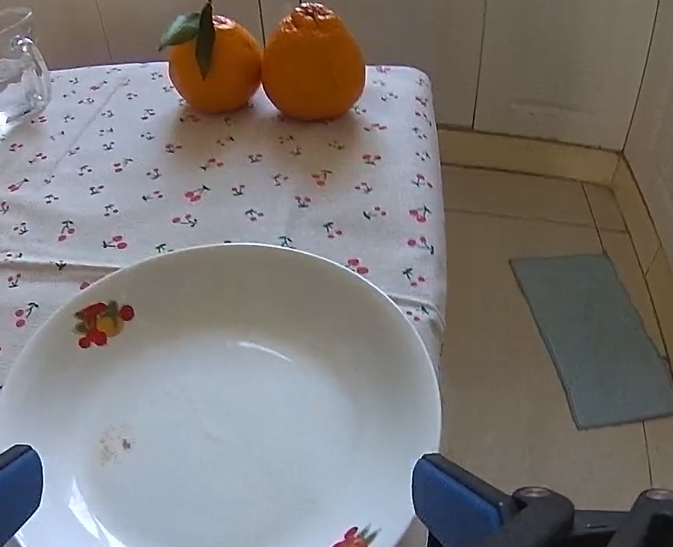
Find the distance between the spot at column 217, row 473 and the camera.
Options: 77.9 cm | 12.3 cm | 42.1 cm | 22.7 cm
Answer: 22.7 cm
For the log: distance between the spot at column 645, row 65 and the spot at column 171, row 541?
Options: 127.5 cm | 188.9 cm
Answer: 127.5 cm
What depth does the camera see the spot at column 390, row 380 at?
Options: 23.5 cm | 47.2 cm
Answer: 23.5 cm
